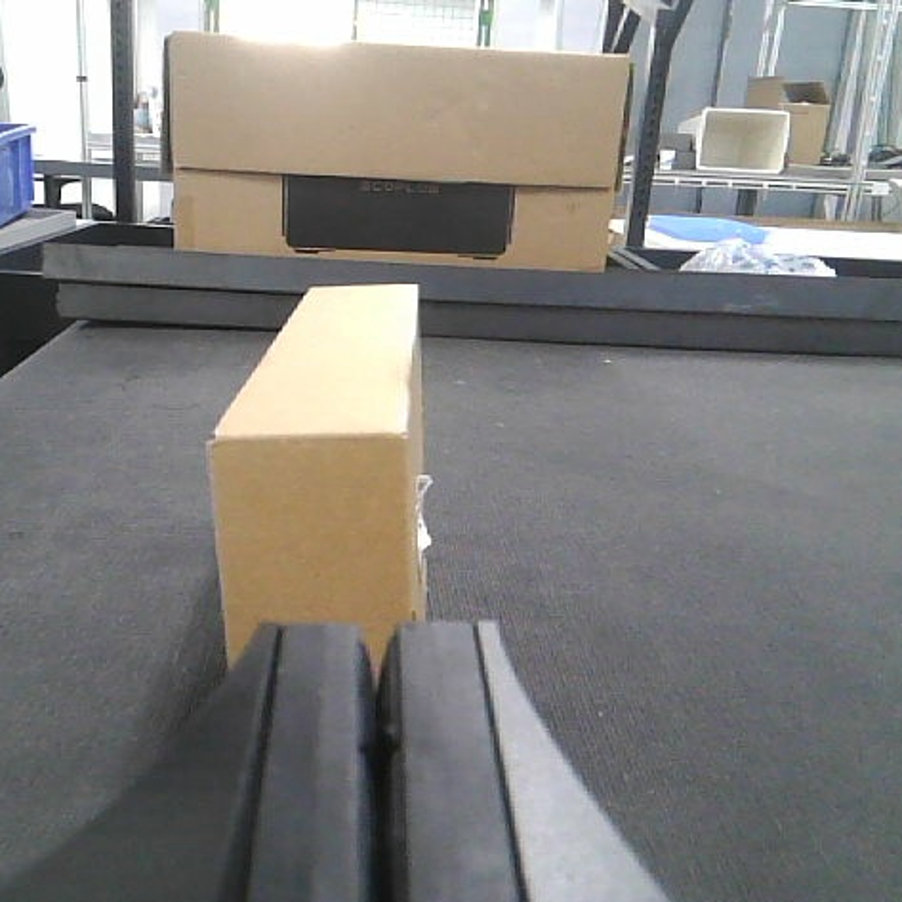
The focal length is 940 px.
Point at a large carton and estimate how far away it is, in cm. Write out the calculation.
Location: (346, 151)
Opposite edges: (170, 140), (618, 164)
Apparent span = √((618 − 170)² + (164 − 140)²) = 449 px
True span ≈ 46.7 cm
Depth = focal length × true span ÷ apparent span = 940 × 46.7 ÷ 449 = 97.8 cm
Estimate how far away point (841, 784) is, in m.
0.362
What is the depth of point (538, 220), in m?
1.020
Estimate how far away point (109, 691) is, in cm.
39.4
